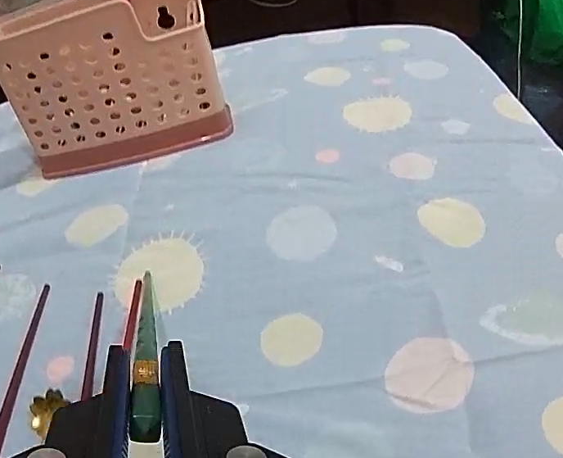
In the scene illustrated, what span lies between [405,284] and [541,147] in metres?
0.194

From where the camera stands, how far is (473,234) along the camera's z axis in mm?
317

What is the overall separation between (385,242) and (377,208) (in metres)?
0.033

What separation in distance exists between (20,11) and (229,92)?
2.123 ft

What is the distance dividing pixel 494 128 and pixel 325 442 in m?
0.300

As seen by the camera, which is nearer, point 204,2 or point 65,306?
point 65,306

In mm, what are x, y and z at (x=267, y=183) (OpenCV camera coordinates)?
(-10, -33, 381)

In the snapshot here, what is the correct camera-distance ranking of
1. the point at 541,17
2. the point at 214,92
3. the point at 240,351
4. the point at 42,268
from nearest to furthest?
the point at 240,351 < the point at 42,268 < the point at 214,92 < the point at 541,17

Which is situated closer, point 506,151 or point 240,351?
point 240,351

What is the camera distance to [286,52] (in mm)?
558

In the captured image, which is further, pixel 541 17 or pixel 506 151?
pixel 541 17

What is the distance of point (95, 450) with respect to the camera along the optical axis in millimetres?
75

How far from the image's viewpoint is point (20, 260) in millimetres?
355

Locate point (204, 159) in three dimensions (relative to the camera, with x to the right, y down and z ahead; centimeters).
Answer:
(-6.4, -5.8, 41.8)

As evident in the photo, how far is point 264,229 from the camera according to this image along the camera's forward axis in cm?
34.4

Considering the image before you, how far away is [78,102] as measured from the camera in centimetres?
39.2

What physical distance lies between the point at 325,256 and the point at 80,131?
24.3cm

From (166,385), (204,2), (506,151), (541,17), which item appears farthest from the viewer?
(541,17)

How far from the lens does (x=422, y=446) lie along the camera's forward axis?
0.222 m

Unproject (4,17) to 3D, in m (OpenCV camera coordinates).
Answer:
(-0.533, -0.438, 0.847)

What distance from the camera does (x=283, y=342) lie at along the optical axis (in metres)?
0.277

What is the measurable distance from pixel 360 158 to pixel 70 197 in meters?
0.243

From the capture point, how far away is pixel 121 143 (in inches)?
16.76
